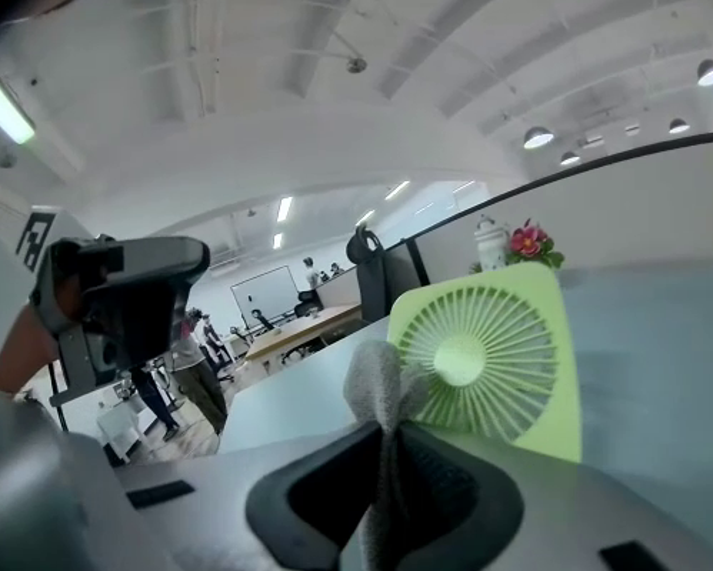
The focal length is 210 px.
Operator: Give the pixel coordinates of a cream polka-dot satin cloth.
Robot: Not in frame
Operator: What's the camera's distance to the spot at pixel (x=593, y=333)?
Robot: 0.5 feet
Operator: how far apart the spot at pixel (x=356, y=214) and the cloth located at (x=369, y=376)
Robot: 18.7 feet
